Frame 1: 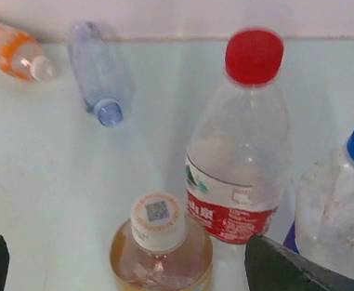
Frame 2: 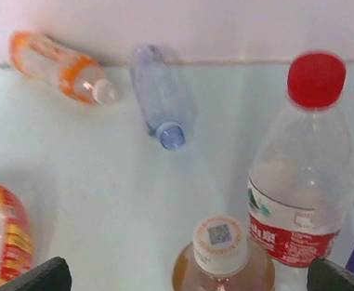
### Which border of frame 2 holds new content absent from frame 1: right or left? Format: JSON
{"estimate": "left"}

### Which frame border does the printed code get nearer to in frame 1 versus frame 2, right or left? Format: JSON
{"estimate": "left"}

